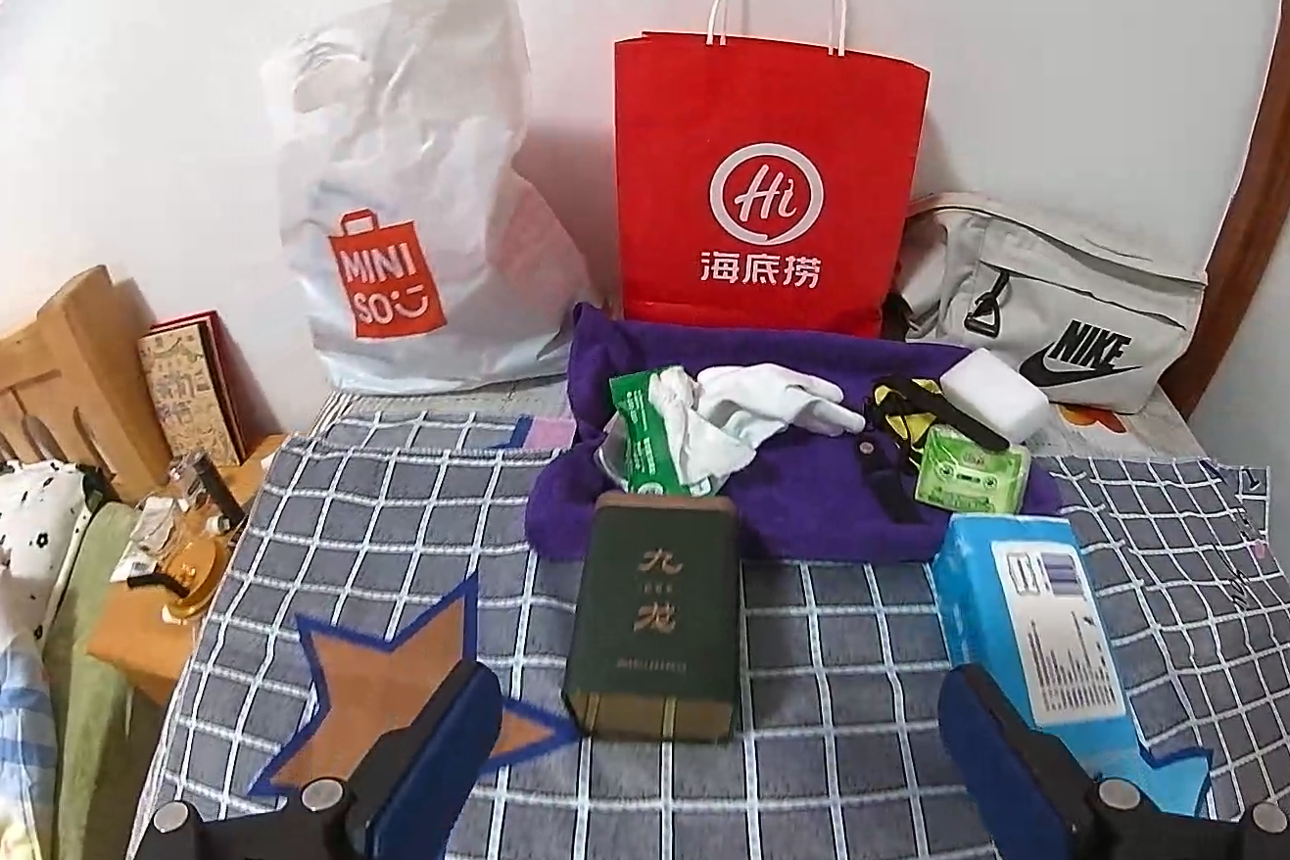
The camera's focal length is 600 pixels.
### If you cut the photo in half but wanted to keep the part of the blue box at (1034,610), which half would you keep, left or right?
right

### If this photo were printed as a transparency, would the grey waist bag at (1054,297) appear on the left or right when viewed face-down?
left

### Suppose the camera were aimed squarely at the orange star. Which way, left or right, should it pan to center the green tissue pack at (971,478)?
right

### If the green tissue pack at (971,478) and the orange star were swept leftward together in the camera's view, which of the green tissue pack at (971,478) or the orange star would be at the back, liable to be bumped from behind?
the green tissue pack

